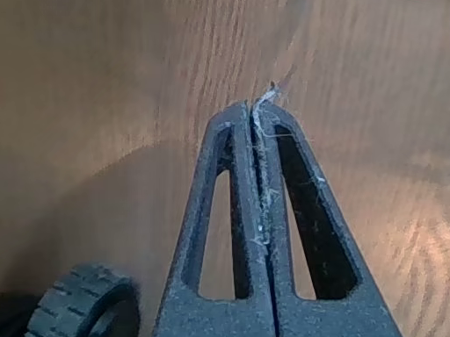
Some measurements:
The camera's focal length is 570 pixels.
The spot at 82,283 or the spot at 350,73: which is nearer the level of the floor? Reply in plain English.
The spot at 350,73 is lower.
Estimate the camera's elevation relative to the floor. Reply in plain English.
The camera is at 423 mm.
